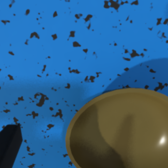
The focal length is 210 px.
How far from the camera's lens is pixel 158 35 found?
138 mm

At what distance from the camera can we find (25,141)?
17.8cm

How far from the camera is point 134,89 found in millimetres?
130

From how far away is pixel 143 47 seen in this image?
0.141 m

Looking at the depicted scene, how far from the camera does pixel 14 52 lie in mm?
144

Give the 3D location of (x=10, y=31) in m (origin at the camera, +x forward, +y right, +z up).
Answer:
(0.138, -0.048, 0.034)

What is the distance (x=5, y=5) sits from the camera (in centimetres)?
13.1

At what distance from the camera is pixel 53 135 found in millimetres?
174

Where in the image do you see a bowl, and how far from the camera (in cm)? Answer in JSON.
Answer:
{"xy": [128, 136], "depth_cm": 16.9}

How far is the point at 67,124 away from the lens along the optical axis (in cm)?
16.9
